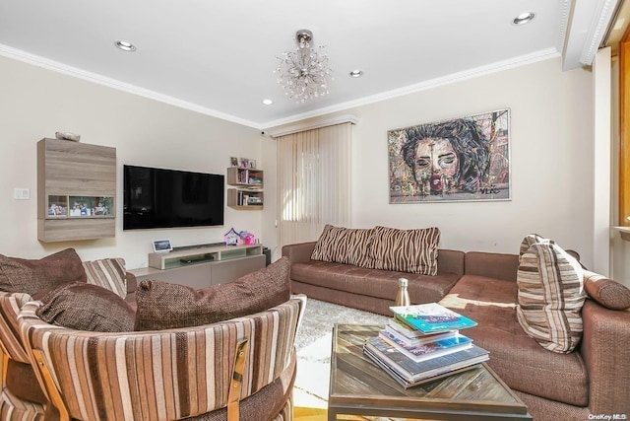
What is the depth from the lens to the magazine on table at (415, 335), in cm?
115.1
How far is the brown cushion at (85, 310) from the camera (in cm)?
91.8
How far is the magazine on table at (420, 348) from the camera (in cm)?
112.2
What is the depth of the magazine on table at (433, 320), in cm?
116.0
